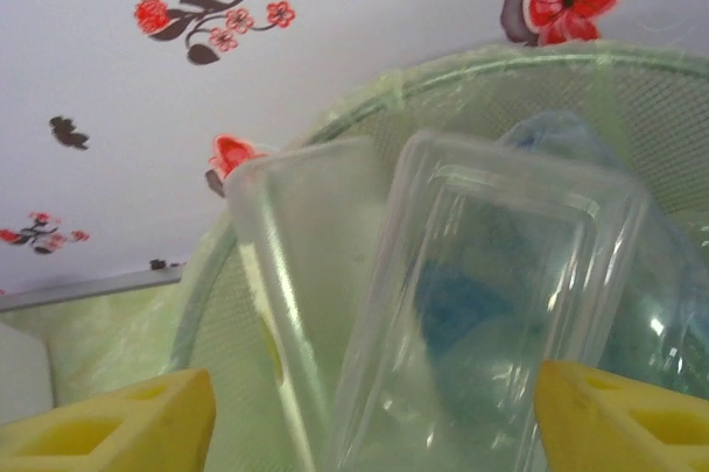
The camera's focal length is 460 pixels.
Q1. how much do we shift the wrist sideways to center the fingers on the round grey-green bin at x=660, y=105
In millimetres, please.
A1. 126 mm to the right

Q2. Quick one: depth of the round grey-green bin? In millimetres, please.
A2. 194 mm

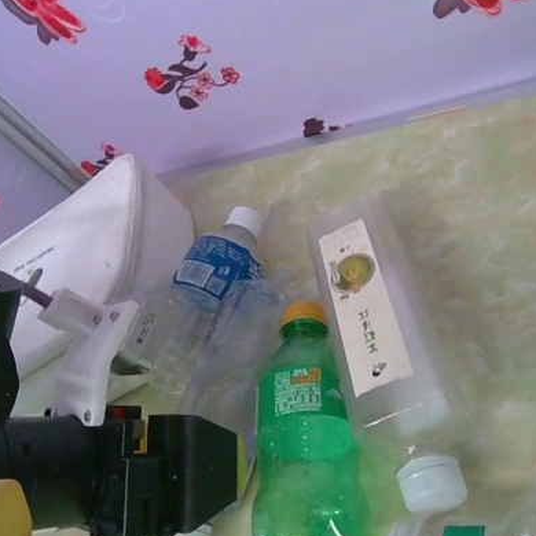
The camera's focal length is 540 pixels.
Q3. how much do we shift the wrist sideways to center the fingers on the orange cap
In millimetres, please.
A3. 12 mm to the right

Q4. Quick one: depth of the orange cap? In millimetres, please.
A4. 355 mm

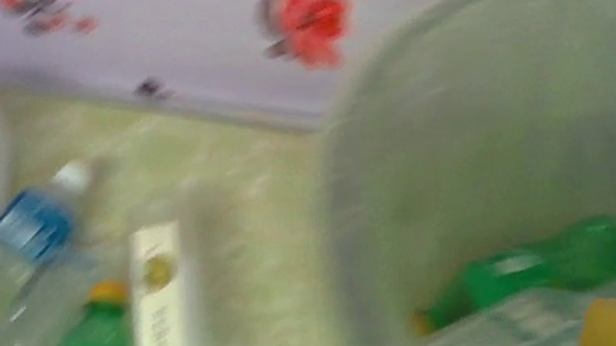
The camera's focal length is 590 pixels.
Q5. how much do we shift the wrist sideways to center the fingers on the white label at x=155, y=249
In millimetres, please.
A5. 93 mm to the left

Q6. Quick one: depth of the white label at x=155, y=249? In millimetres, please.
A6. 459 mm

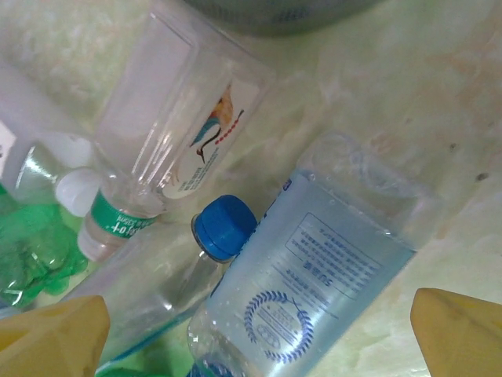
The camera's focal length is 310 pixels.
Q7. how much do we shift the wrist sideways to center the fingers on the blue-labelled bottle at x=346, y=223
In millimetres, please.
A7. 33 mm to the right

Q8. Quick one: depth of the white label at x=223, y=125? In millimetres, please.
A8. 161 mm

